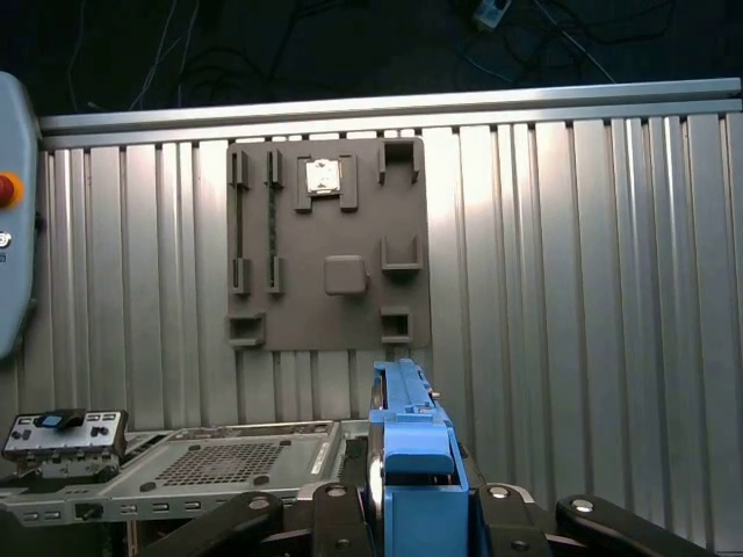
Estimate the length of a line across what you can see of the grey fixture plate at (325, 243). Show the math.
Real size ~ 21.7 cm
Edges: (324, 141), (330, 350)
Size in pixels = sqrt((330 - 324)**2 + (350 - 141)**2) = 209 px
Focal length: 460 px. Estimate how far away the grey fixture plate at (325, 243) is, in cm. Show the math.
Distance from the camera = focal length * real size / size in pixels = 460 * 21.7 / 209 = 47.8 cm
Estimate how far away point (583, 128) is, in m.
0.482
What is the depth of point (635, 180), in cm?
47.8
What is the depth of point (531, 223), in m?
0.480
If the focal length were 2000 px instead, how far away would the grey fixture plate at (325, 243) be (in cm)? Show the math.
Distance from the camera = focal length * real size / size in pixels = 2000 * 21.7 / 209 = 207.7 cm
